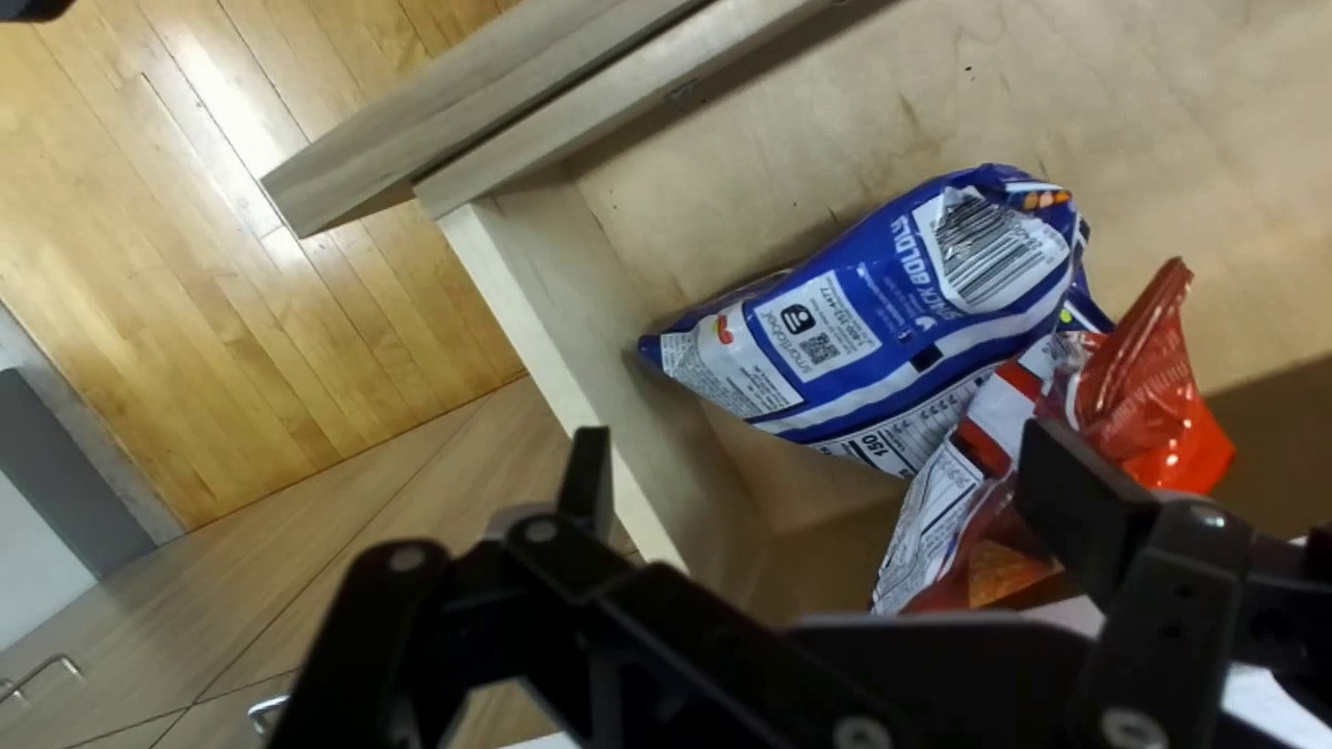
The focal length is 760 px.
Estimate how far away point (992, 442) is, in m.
0.23
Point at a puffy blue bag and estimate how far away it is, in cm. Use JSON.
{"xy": [885, 312], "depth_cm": 23.2}
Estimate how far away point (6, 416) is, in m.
1.34
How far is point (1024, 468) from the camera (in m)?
0.16
